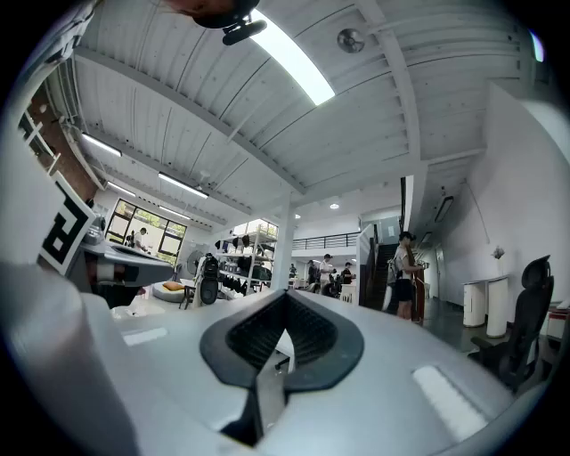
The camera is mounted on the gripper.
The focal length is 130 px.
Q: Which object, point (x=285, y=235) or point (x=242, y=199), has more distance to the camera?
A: point (x=242, y=199)
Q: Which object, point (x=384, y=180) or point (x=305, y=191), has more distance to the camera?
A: point (x=305, y=191)
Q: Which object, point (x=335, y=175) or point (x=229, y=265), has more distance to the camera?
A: point (x=229, y=265)
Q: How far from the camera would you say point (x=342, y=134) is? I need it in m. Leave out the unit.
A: 1.45
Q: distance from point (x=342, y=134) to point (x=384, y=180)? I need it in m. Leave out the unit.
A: 0.94
